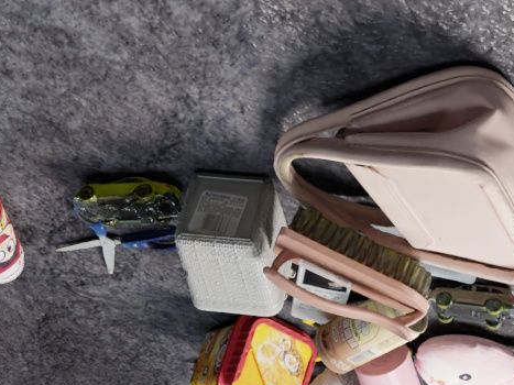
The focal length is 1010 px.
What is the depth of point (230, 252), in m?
0.889
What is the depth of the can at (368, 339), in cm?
106.9
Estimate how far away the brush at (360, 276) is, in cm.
87.7
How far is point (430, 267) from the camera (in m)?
0.948
